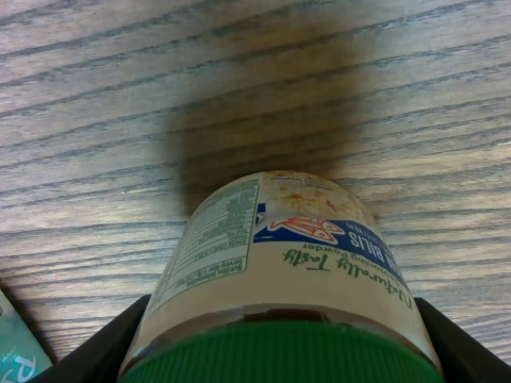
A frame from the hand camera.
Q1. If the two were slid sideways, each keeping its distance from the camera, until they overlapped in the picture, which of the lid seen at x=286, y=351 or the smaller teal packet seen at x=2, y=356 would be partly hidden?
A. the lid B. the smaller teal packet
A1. B

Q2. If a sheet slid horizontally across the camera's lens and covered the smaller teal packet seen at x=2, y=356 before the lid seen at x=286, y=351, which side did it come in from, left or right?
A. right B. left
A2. B

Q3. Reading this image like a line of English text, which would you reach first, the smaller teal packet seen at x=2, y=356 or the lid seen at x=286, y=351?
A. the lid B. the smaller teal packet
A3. B

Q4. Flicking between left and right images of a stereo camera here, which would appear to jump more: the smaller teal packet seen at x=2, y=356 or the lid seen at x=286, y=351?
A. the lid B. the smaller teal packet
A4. A

